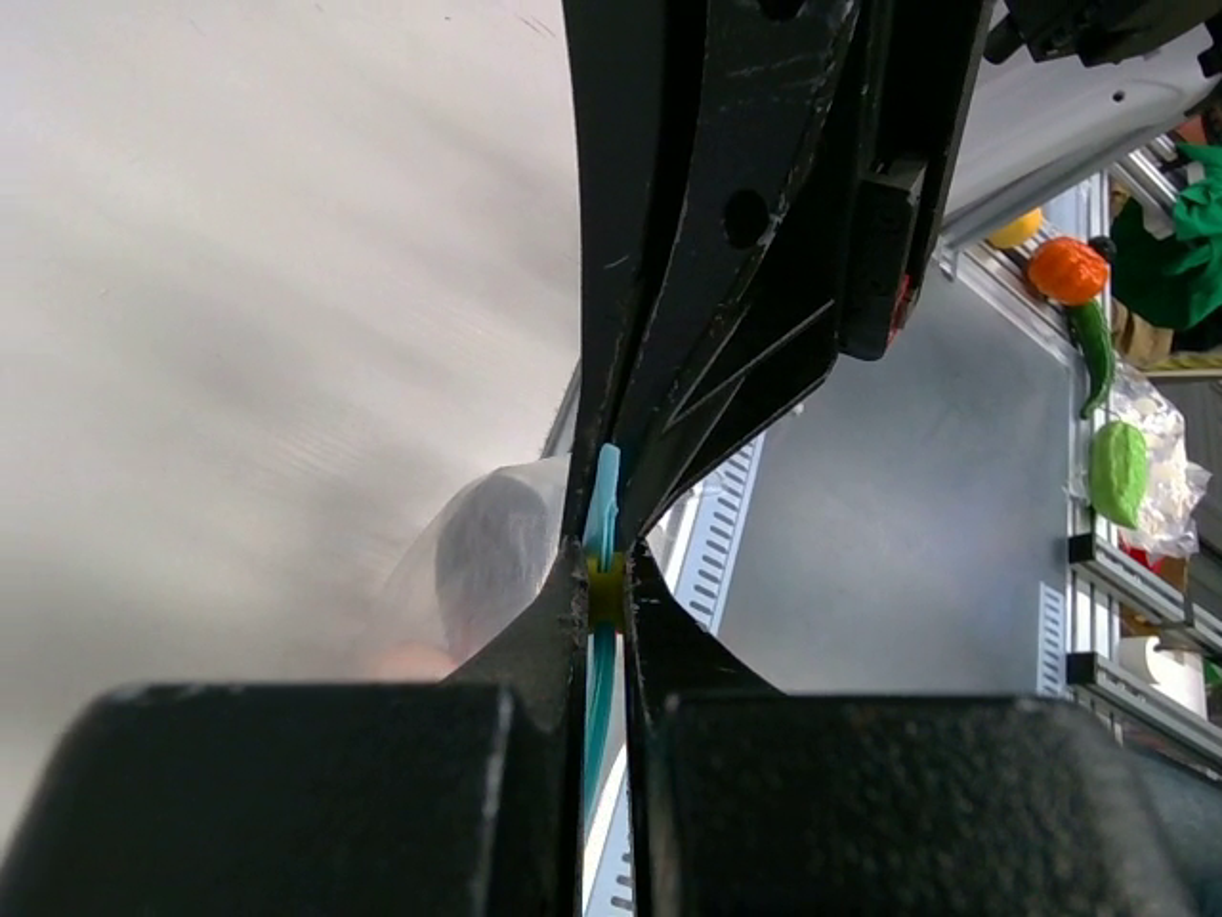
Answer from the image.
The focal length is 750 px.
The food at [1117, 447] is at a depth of 77.2 cm.
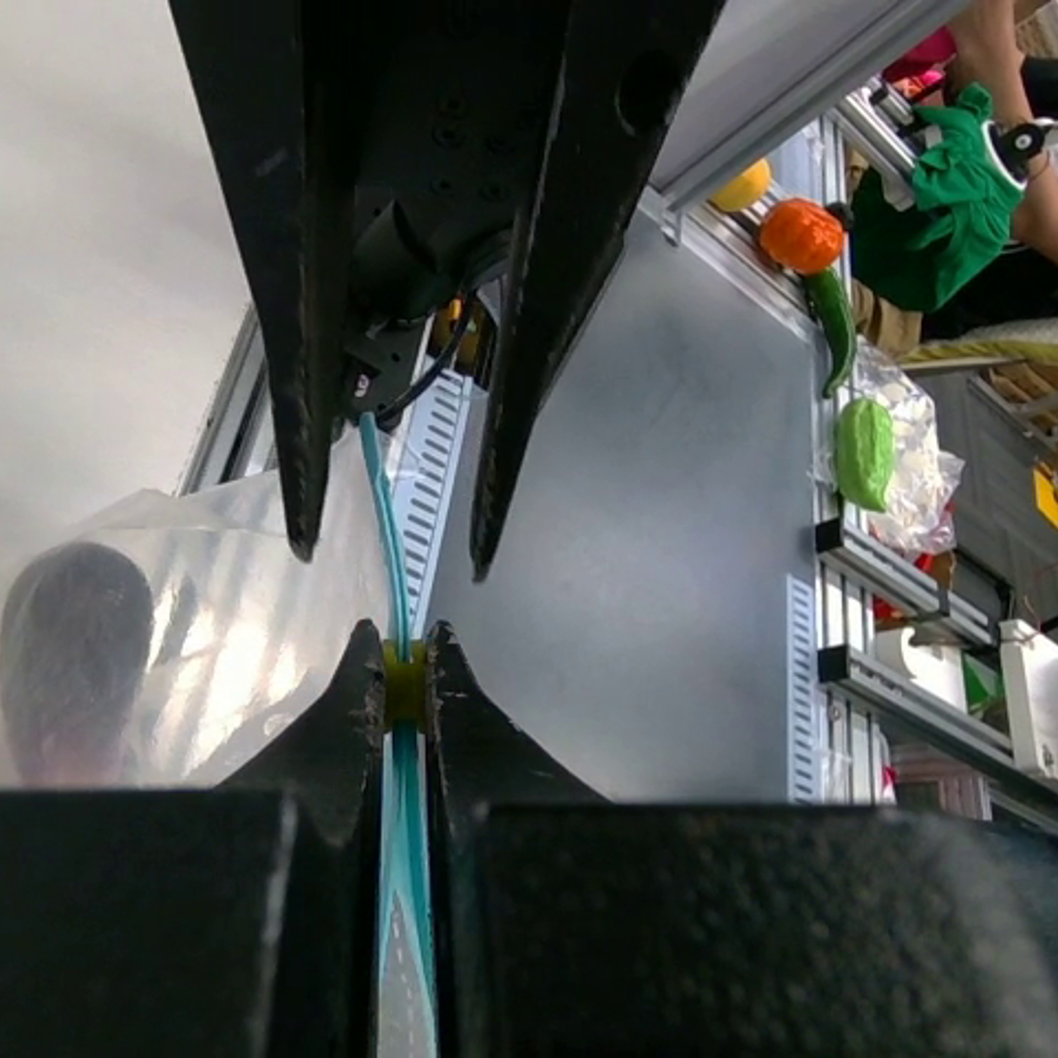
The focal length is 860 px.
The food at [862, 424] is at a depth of 81.2 cm.
